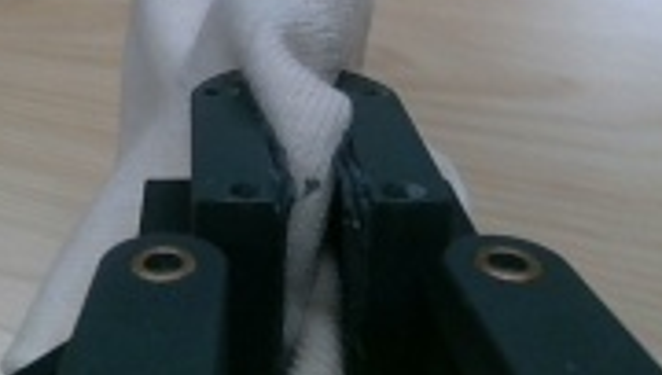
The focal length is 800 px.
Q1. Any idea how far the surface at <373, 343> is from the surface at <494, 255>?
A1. 16 millimeters

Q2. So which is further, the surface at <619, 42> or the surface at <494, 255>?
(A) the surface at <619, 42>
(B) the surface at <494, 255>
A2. (A) the surface at <619, 42>

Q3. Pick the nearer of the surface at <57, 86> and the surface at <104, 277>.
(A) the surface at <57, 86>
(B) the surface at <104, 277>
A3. (B) the surface at <104, 277>

